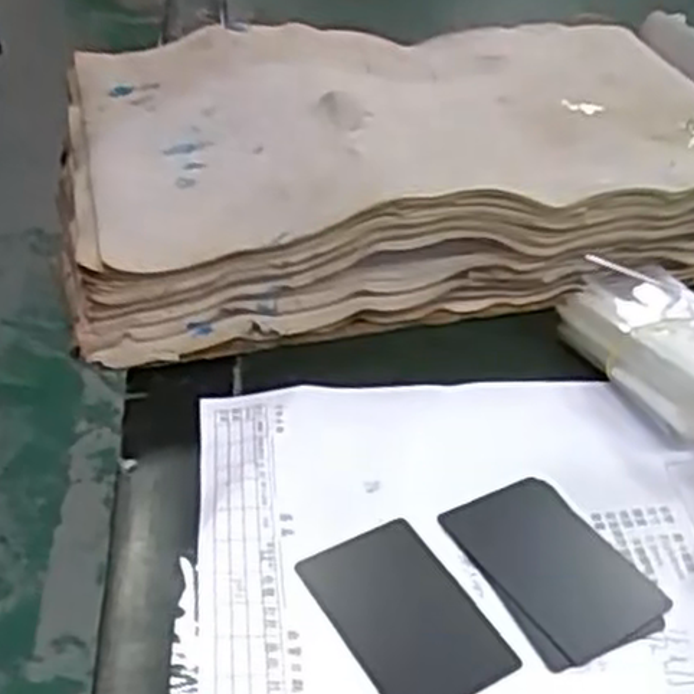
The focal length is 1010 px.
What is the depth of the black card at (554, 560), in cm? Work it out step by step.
Edges: (488, 493), (628, 642)
True size ≈ 8.5 cm
Size in the image = √((628 - 488)² + (642 - 493)²) = 204 px
Depth = focal length × true size / size in the image = 1010 × 8.5 / 204 = 42.1 cm
